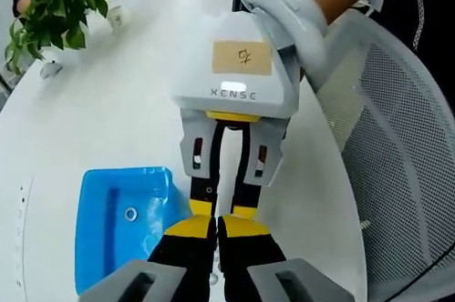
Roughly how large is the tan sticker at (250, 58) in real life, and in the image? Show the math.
Actual size: about 2.4 cm
Edges: (213, 57), (271, 59)
Size in pixels = sqrt((271 - 213)^2 + (59 - 57)^2) = 58 px
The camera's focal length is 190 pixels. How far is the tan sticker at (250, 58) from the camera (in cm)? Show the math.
Distance from the camera = focal length * actual size / size in pixels = 190 * 2.4 / 58 = 7.9 cm
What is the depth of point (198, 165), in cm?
15.7
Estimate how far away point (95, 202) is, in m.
0.198
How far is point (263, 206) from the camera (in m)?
0.209
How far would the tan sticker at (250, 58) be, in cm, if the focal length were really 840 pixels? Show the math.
Distance from the camera = focal length * actual size / size in pixels = 840 * 2.4 / 58 = 34.8 cm
